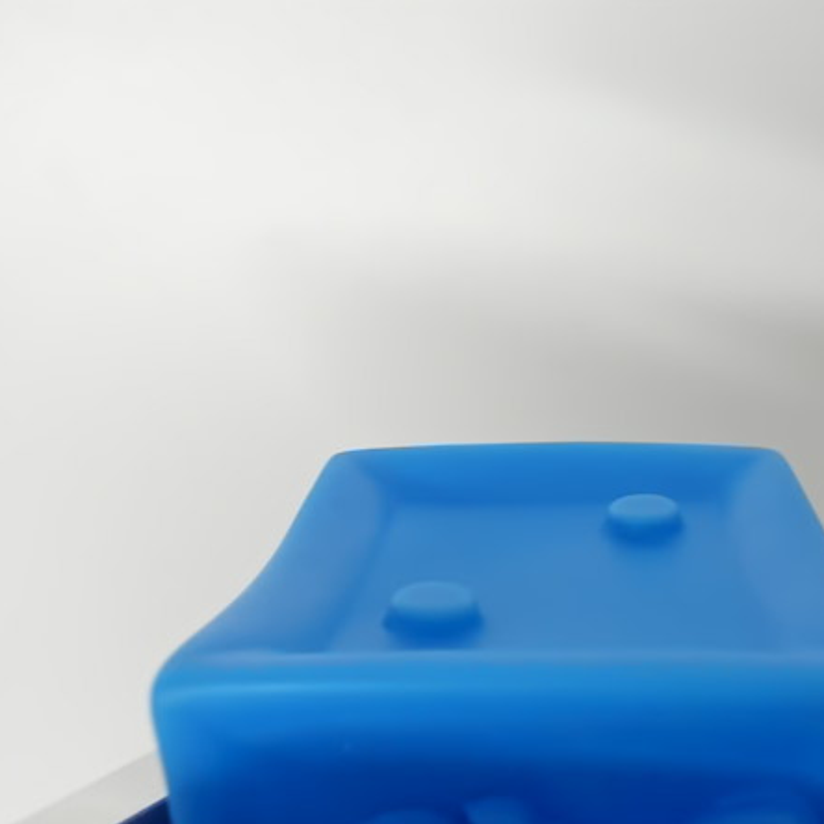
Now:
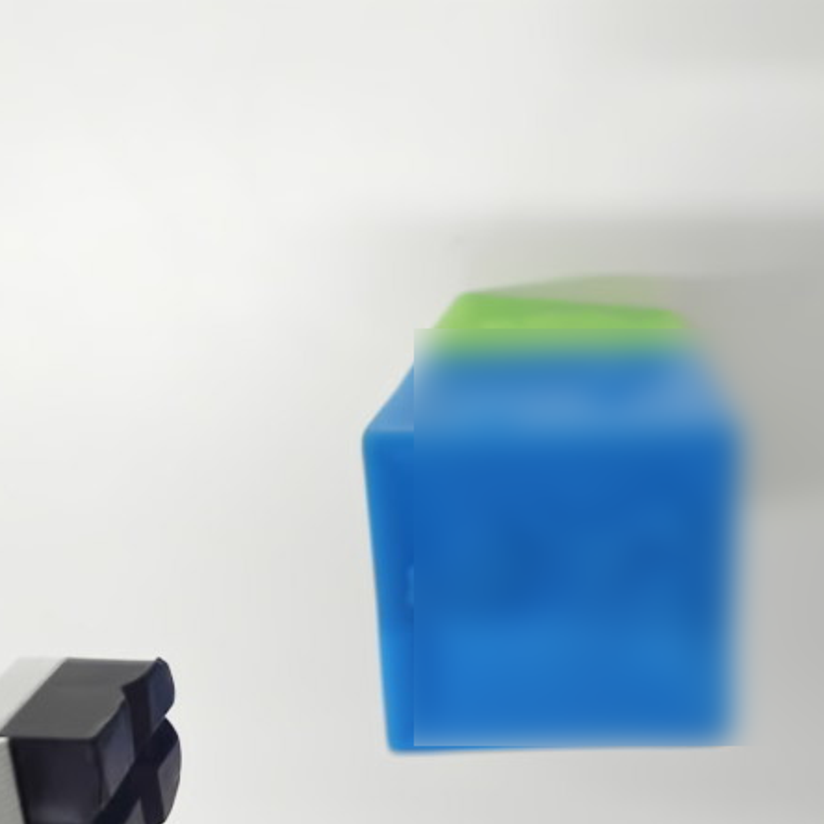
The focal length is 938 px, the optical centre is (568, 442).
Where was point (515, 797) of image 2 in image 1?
out of view
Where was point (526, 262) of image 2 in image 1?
out of view
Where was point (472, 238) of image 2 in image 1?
out of view
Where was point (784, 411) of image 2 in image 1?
out of view
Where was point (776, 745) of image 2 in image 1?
out of view
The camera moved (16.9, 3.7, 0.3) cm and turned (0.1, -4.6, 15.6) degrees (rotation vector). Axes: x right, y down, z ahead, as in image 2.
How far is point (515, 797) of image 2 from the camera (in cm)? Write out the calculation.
In image 1: out of view, so can't triangulate
Estimated depth ≈ 27.0 cm
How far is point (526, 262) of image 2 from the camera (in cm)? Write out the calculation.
In image 1: out of view, so can't triangulate
Estimated depth ≈ 22.7 cm
